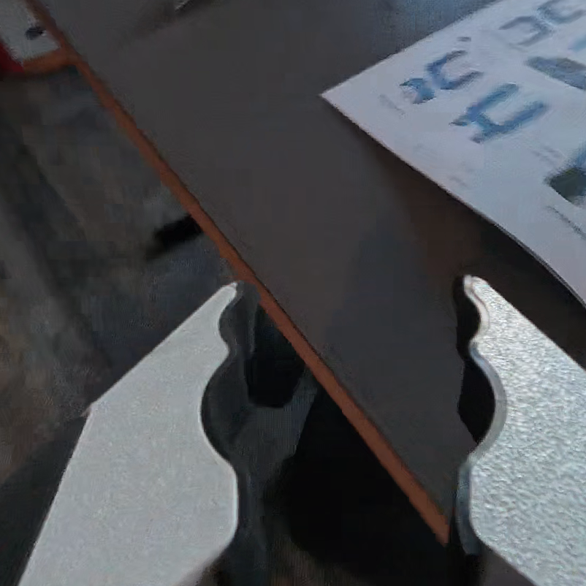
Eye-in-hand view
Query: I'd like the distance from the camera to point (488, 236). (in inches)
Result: That's 10.5 in.
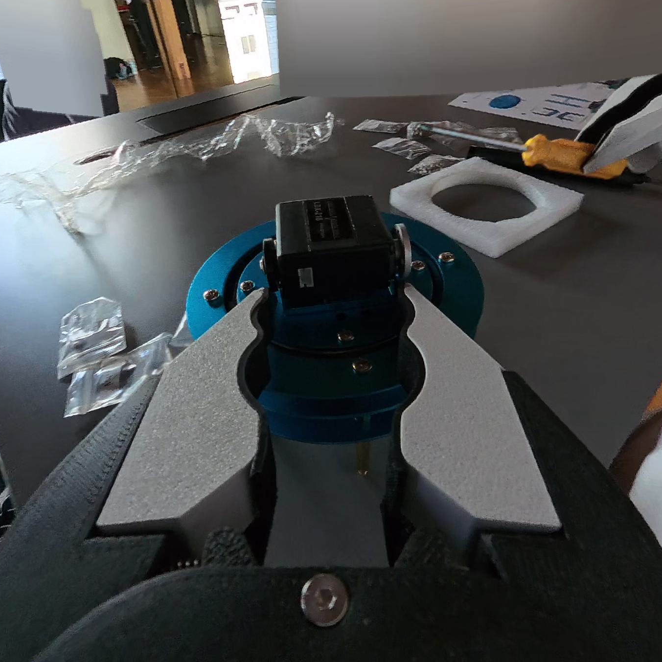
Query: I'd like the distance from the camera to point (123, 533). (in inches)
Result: That's 2.5 in.
